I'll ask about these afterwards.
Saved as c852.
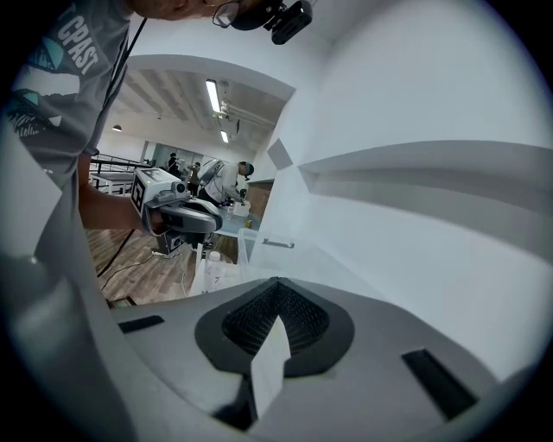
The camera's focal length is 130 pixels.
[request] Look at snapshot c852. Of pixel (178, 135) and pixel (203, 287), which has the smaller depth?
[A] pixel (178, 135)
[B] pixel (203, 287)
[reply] B
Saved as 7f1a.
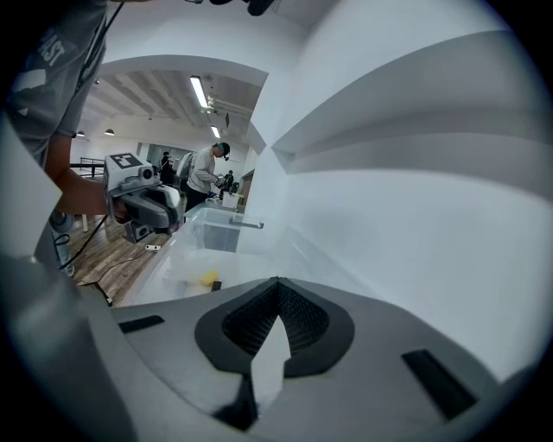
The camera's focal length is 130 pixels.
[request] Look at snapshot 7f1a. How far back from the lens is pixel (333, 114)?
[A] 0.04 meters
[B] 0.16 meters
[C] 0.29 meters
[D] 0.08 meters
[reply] C
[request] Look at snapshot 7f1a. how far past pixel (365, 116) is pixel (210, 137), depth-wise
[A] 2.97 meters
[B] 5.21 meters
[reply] A
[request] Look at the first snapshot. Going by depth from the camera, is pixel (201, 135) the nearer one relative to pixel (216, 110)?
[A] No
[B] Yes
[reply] A
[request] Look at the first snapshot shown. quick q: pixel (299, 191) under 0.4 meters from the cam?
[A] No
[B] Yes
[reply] A
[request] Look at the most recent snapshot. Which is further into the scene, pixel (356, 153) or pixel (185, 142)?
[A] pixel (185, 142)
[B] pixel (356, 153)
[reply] A
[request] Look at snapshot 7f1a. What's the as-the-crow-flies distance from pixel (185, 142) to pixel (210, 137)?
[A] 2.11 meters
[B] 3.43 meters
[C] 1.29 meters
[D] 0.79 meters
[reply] D
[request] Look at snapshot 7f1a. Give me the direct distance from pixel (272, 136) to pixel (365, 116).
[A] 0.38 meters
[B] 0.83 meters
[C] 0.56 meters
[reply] C
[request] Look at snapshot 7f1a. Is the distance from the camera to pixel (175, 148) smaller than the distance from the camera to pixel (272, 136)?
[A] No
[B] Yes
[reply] A
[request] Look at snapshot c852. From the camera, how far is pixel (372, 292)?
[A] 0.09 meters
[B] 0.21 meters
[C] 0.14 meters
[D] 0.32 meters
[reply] D
